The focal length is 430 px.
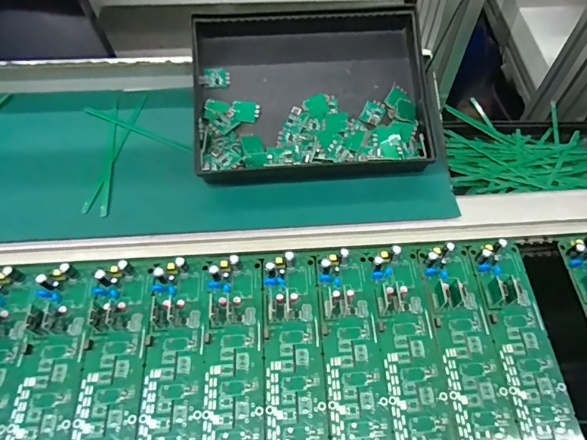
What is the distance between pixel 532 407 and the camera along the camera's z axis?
32.2 centimetres

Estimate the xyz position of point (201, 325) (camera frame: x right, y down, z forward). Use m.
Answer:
(-0.078, 0.090, 0.363)

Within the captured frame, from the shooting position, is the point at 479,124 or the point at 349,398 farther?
the point at 479,124

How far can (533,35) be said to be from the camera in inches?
28.14

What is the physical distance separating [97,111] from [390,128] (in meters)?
0.312

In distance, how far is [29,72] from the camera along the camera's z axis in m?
0.470

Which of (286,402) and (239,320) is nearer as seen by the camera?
(286,402)

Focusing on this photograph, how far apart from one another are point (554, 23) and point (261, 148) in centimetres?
64.2

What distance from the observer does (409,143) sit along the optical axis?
41.7 cm

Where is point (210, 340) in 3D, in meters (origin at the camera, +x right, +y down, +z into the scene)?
(-0.069, 0.101, 0.356)

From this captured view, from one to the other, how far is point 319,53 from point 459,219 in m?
0.229

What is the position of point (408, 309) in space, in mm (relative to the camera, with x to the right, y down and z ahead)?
(100, 78, 365)

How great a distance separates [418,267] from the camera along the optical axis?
0.387m

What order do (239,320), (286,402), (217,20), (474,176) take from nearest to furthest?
(286,402) → (239,320) → (217,20) → (474,176)

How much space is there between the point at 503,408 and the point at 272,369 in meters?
0.184

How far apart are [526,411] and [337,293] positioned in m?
0.174

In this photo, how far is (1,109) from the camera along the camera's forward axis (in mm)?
481

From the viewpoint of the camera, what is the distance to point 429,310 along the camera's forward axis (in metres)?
0.364

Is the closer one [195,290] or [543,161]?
[195,290]

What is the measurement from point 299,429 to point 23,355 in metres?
0.231

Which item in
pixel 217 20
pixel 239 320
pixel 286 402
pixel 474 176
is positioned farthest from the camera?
pixel 474 176

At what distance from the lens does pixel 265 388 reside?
33.5 cm

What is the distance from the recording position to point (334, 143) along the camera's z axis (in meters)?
0.420
